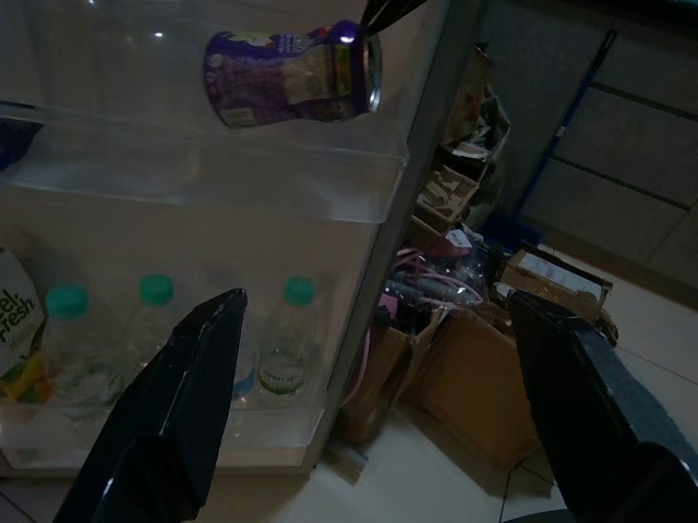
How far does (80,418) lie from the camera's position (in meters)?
0.390

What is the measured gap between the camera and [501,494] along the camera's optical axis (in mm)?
806

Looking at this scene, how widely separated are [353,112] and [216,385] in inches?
8.07

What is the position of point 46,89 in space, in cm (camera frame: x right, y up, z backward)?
(-18.6, 10.4, -25.8)

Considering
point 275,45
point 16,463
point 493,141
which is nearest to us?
point 275,45

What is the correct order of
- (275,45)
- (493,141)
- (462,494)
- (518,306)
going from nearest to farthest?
1. (518,306)
2. (275,45)
3. (462,494)
4. (493,141)

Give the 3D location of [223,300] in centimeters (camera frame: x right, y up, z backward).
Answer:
(-2.9, -0.9, -9.7)

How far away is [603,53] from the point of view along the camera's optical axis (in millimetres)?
1121

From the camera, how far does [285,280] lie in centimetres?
39.2

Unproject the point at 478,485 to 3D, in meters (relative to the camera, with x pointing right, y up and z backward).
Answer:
(0.239, -0.426, -0.807)

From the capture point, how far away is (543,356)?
0.282ft

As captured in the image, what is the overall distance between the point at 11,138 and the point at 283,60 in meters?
0.173

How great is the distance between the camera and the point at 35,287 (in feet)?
1.238

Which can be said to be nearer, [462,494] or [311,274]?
[311,274]

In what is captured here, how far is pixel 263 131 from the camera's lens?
285mm

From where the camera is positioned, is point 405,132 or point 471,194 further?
point 471,194

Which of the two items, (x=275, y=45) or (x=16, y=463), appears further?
(x=16, y=463)

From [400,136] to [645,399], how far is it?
29.4cm

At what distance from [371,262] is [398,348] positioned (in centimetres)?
26.0

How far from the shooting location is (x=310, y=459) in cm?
66.6

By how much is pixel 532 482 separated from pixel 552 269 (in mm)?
423

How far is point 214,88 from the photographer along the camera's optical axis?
25.9 centimetres

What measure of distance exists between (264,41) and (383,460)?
0.736 meters
